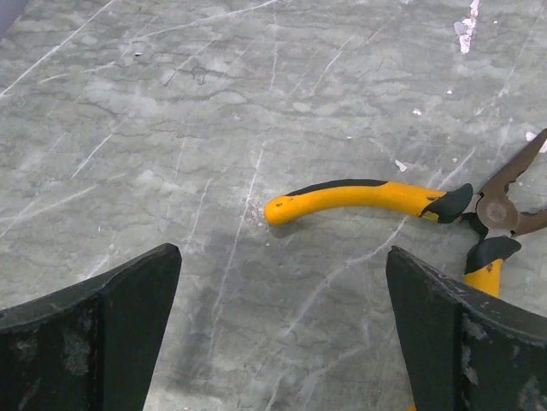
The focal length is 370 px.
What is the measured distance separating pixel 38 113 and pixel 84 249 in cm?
9.2

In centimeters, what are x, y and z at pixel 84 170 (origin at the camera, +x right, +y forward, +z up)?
(-10.1, 20.4, 1.9)

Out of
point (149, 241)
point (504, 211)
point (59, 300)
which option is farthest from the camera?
point (149, 241)

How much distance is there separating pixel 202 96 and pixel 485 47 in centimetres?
16.6

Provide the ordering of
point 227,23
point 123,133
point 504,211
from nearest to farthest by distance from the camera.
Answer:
point 504,211, point 123,133, point 227,23

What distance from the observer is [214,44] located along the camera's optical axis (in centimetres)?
22.6

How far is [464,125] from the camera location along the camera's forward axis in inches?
7.45

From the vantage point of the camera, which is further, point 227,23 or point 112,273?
point 227,23

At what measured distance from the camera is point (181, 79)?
21.9 cm

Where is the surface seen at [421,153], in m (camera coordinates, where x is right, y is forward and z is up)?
(0.077, 0.186, 0.027)

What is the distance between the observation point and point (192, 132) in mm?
205

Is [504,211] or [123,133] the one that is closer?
[504,211]

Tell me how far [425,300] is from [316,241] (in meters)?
0.079

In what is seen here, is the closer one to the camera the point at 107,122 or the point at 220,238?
the point at 220,238

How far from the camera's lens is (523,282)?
0.521ft

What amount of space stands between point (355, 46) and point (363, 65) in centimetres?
1.5

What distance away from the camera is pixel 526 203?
0.560 feet

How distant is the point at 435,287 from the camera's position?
0.311ft

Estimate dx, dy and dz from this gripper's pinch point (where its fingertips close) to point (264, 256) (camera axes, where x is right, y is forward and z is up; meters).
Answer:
(-0.007, 0.027, -0.006)

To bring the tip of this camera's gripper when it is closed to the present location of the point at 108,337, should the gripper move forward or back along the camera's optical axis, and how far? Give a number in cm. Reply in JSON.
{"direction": "back", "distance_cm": 5.3}

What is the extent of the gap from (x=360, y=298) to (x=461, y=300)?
8.2cm

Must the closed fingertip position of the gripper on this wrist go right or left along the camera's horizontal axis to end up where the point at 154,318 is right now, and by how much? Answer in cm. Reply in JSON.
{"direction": "left", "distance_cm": 4.3}

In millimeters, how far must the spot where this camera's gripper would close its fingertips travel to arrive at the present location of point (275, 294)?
30

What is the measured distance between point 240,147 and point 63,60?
13.1 centimetres

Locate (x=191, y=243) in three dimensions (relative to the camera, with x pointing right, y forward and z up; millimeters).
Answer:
(-39, 183, -19)

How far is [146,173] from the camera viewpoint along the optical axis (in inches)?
7.86

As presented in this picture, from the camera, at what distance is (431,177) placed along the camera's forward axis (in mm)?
181
